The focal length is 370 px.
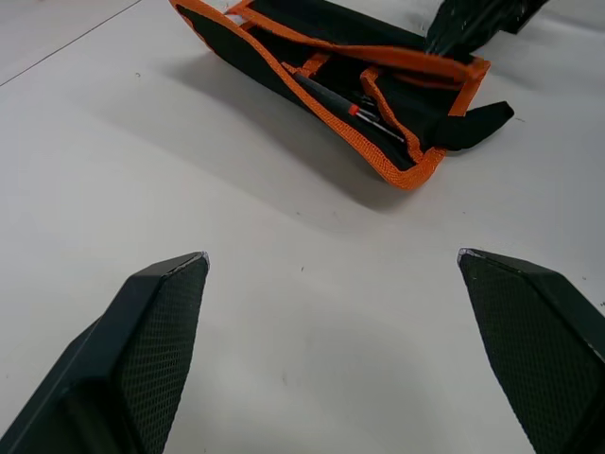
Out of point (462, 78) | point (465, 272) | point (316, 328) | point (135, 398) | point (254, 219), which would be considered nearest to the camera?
point (135, 398)

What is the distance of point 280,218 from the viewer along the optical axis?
0.181 m

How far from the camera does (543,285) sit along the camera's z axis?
0.233 ft

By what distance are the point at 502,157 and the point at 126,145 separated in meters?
0.213

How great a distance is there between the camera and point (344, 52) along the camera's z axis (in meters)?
0.232

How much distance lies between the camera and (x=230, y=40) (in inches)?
7.98

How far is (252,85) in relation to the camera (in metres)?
0.236

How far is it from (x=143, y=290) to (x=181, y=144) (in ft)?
0.502

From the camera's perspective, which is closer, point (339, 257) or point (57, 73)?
point (339, 257)

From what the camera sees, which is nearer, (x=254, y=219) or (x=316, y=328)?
(x=316, y=328)

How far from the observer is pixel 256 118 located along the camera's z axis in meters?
0.220

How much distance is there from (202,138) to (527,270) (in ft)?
0.584

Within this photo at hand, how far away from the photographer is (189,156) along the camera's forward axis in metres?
0.202

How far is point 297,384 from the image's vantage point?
0.135 m

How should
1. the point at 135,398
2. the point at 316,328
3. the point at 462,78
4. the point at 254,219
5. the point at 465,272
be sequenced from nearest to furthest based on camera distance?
the point at 135,398 < the point at 465,272 < the point at 316,328 < the point at 254,219 < the point at 462,78

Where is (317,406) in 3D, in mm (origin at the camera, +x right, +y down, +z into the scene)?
(5, 63, 130)

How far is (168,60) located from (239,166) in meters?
0.110

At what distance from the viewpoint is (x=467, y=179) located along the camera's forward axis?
201mm

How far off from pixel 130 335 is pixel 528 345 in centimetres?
7.4

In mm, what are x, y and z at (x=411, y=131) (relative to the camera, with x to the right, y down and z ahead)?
(61, -52, 204)

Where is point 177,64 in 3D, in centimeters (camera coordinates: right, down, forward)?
(-8.3, -10.8, 24.5)

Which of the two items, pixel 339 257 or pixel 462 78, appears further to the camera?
pixel 462 78
